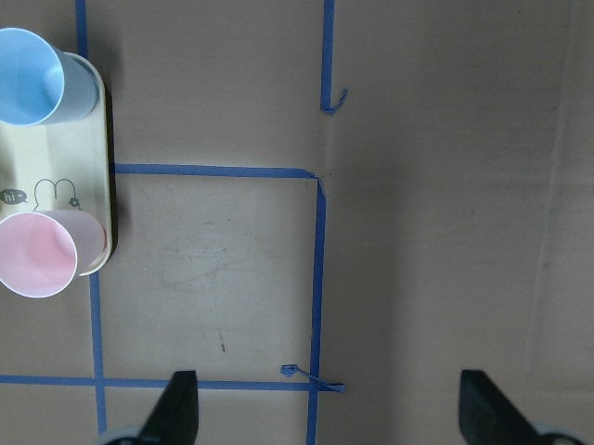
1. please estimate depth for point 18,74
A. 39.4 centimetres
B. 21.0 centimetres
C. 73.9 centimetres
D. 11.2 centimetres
A
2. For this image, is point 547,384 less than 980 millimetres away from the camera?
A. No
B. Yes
B
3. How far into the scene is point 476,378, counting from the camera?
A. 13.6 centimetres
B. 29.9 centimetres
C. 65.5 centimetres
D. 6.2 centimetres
A
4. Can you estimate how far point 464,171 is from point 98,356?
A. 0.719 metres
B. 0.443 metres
B
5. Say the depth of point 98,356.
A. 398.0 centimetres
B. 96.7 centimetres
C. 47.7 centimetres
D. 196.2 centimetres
C
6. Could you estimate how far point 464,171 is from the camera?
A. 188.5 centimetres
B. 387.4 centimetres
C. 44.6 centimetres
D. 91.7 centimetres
C
